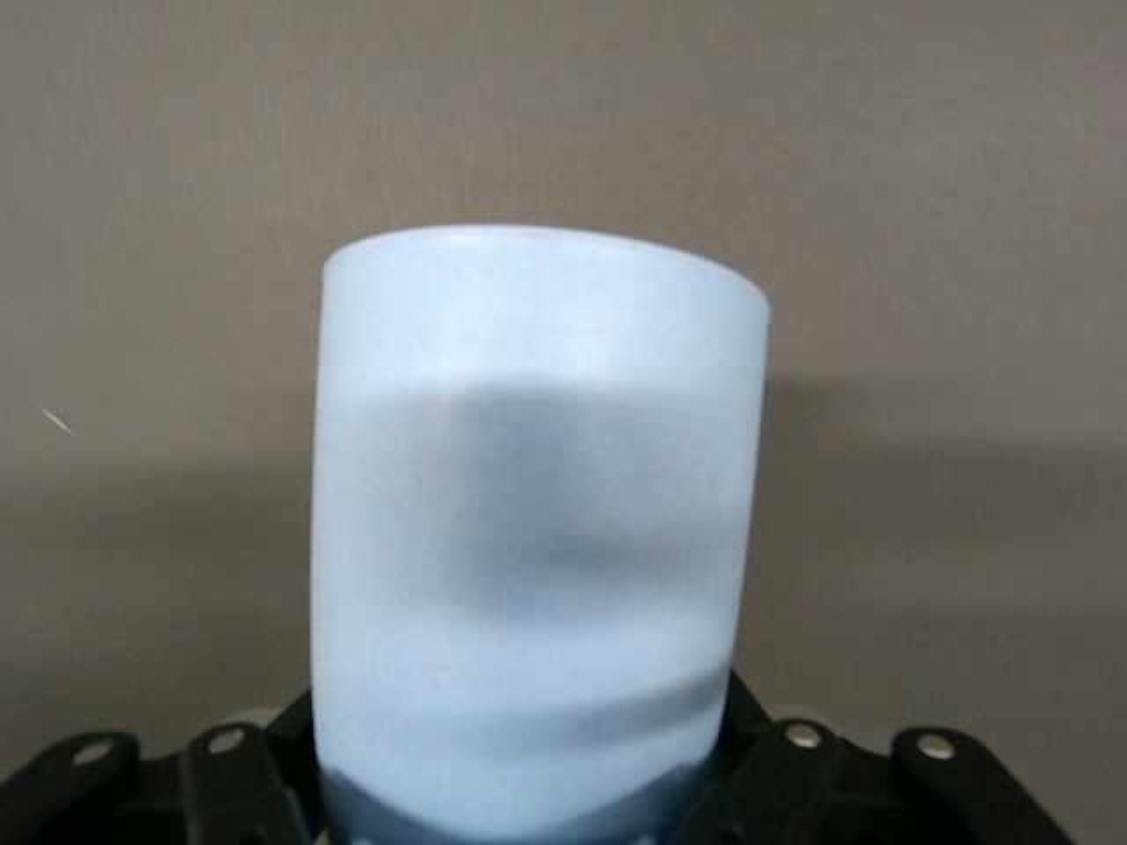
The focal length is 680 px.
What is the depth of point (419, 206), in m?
0.230
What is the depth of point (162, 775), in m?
0.102
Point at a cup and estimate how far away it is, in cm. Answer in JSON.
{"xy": [541, 395], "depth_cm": 8.0}
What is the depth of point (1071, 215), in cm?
20.6
